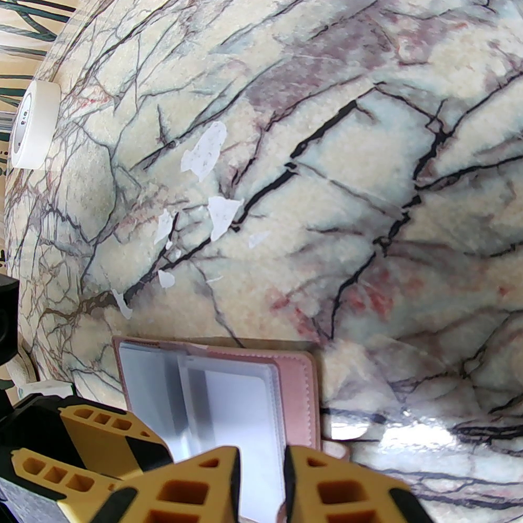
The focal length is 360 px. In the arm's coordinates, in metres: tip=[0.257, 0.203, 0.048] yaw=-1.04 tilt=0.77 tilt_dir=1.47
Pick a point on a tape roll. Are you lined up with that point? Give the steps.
Tape roll: pixel (32, 132)
Spot straight below the gripper: (349, 377)
Offset right in the picture ≈ -0.357 m
Offset up in the picture ≈ 0.180 m
Picture right, in the arm's axes = (cos(yaw), sin(yaw)) = (cos(-1.04), sin(-1.04)) = (0.506, -0.862)
Picture up, in the arm's axes = (-sin(yaw), cos(yaw)) = (0.862, 0.506)
Move = offset right × picture right + offset up × picture up = -0.357 × (0.506, -0.862) + 0.180 × (0.862, 0.506) = (-0.025, 0.399) m
New position = tip + move = (0.257, 0.203) + (-0.025, 0.399) = (0.232, 0.602) m
Distance to move = √((-0.025)² + 0.399²) = 0.400 m
Lined up (within 0.02 m)? 0.400 ≥ 0.02, so no
